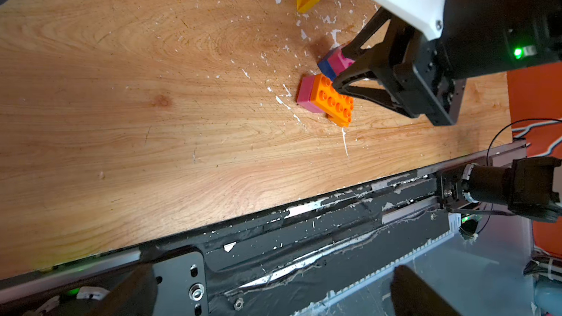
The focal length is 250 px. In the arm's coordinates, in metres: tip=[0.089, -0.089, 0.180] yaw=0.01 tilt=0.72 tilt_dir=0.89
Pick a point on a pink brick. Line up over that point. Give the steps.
Pink brick: at (308, 81)
Going straight down, the gripper lands at: (186, 204)
Error right in the picture ≈ 0.135 m
Error up in the picture ≈ 0.127 m
Picture right, in the arm's axes = (cos(yaw), sin(yaw)) = (cos(0.01), sin(0.01)) = (1.000, 0.010)
Picture up, in the arm's axes = (-sin(yaw), cos(yaw)) = (-0.010, 1.000)
Move = error right * picture right + error up * picture up = 0.135 * (1.000, 0.010) + 0.127 * (-0.010, 1.000) = (0.134, 0.128) m
New position = tip + move = (0.089, -0.089) + (0.134, 0.128) = (0.223, 0.039) m
Length of the move = sqrt(0.134^2 + 0.128^2) = 0.185 m
Lined up to begin with (within 0.02 m)? 0.185 >= 0.02, so no
